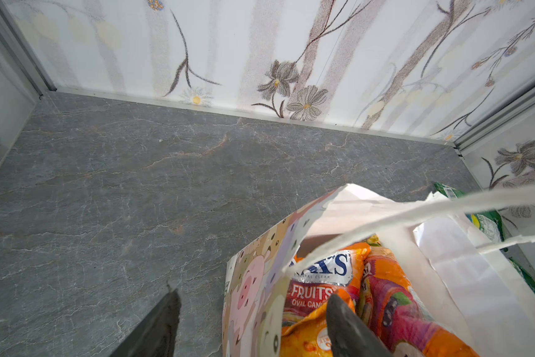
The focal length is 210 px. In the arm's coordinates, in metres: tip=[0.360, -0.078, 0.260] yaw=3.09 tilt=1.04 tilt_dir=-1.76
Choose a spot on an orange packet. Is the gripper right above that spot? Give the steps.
Orange packet: pixel (303, 348)
Where the gripper would land: (210, 317)
Error right in the picture ≈ 0.046 m
Error up in the picture ≈ -0.020 m
Picture right, in the arm's axes = (cos(yaw), sin(yaw)) = (cos(3.09), sin(3.09)) = (-0.999, 0.052)
Picture up, in the arm's axes = (-sin(yaw), cos(yaw)) = (-0.052, -0.999)
Move = error right × picture right + error up × picture up = 0.046 × (-0.999, 0.052) + (-0.020) × (-0.052, -0.999) = (-0.045, 0.022) m
Goal = tip + move = (0.360, -0.078) + (-0.045, 0.022) = (0.315, -0.056) m
Length of the move = √((-0.045)² + 0.022²) = 0.050 m
Lined up (within 0.02 m)? 0.050 ≥ 0.02, so no
